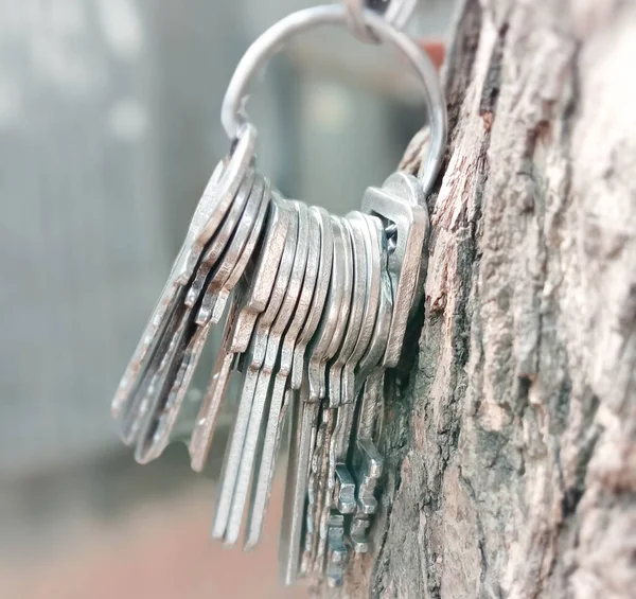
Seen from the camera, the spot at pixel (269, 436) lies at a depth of 128 mm.
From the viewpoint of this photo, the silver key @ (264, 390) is 127 mm away.
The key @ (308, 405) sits 130 mm from the camera.
